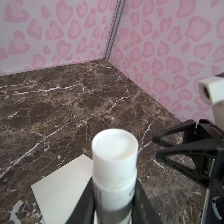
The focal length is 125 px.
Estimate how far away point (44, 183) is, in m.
0.271
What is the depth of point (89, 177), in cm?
30.8
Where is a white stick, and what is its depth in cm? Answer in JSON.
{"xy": [115, 155], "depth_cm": 5.8}
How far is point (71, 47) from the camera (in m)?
0.598
